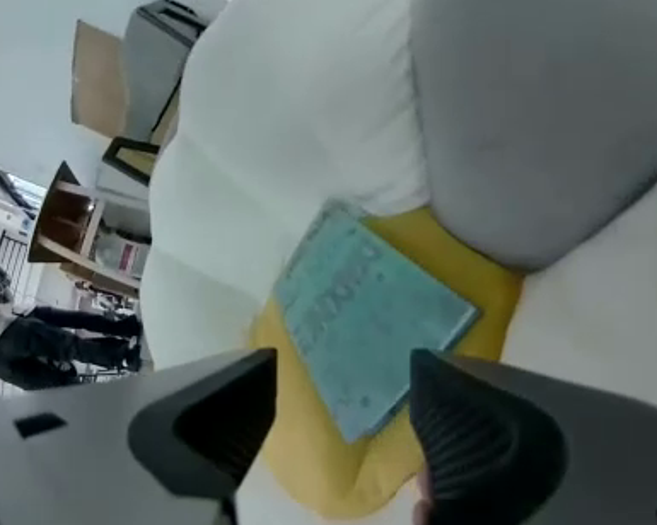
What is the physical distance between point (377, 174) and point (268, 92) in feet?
0.552

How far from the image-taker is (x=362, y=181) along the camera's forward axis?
0.987 feet

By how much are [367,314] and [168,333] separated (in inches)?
15.62

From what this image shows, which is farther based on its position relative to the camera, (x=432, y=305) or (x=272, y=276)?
(x=272, y=276)

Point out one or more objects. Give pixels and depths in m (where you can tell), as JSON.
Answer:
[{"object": "yellow cushion", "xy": [345, 474]}, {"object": "book", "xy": [371, 311], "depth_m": 0.244}, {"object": "white seat", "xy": [296, 82], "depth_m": 0.242}, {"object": "grey cushion", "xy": [567, 48]}]

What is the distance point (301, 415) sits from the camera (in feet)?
1.008

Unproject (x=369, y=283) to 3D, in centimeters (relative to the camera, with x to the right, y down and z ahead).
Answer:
(4.0, 2.2, 25.4)

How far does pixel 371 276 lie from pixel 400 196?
0.109 meters

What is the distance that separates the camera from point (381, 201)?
0.314 m

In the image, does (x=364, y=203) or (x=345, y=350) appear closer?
(x=345, y=350)

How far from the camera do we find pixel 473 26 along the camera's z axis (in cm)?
10.4

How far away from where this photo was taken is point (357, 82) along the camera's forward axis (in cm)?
21.1

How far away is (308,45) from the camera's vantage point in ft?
0.681

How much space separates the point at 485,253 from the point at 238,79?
361 mm

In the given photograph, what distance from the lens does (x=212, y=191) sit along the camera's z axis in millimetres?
406

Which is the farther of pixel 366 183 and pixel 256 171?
pixel 256 171

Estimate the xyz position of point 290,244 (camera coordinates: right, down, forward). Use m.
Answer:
(-0.063, -0.029, 0.429)

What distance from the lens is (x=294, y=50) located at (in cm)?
21.8
